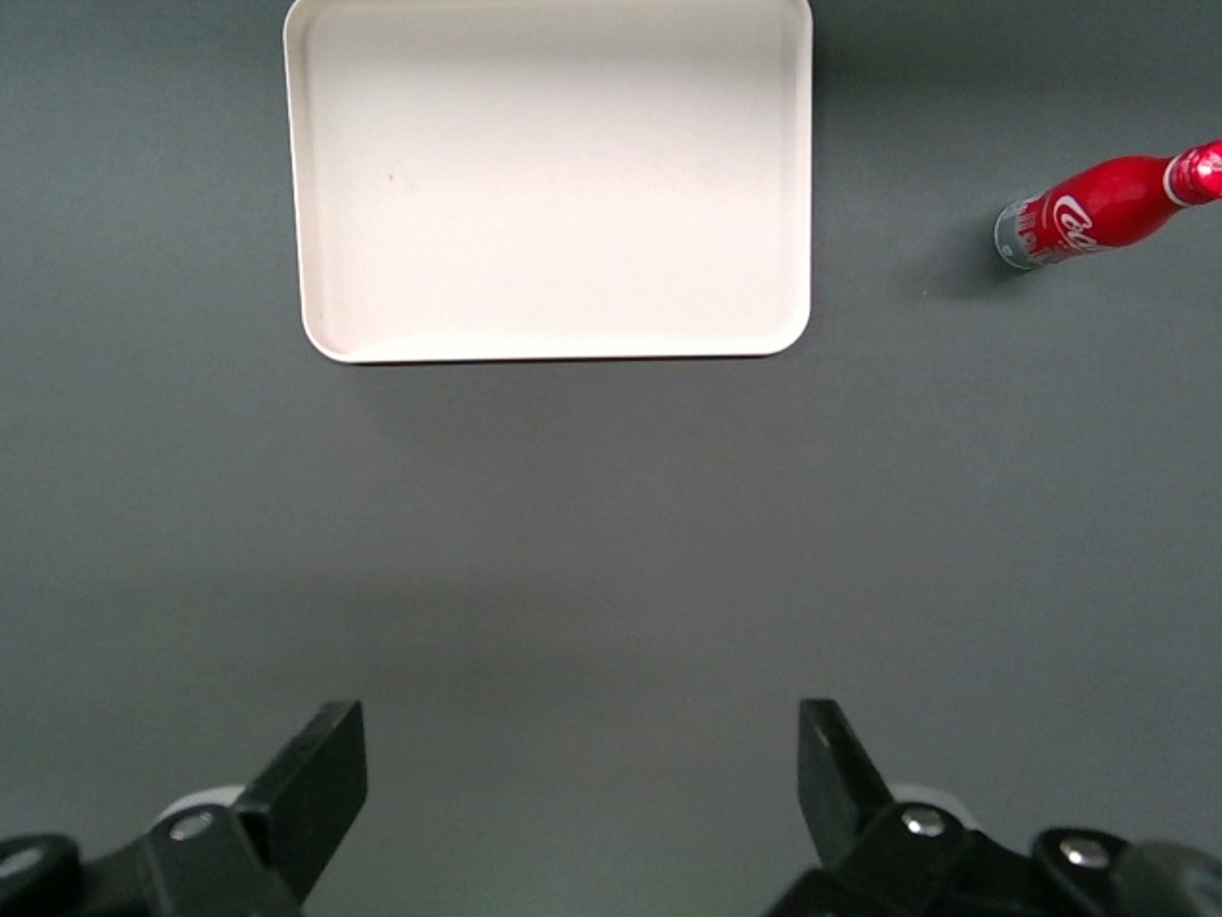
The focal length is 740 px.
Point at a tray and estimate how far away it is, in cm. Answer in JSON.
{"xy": [537, 180], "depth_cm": 53.6}
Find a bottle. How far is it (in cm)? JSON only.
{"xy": [1104, 209], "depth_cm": 42.2}
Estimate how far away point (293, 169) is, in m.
0.534
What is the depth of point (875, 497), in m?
0.557
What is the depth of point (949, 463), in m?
0.555
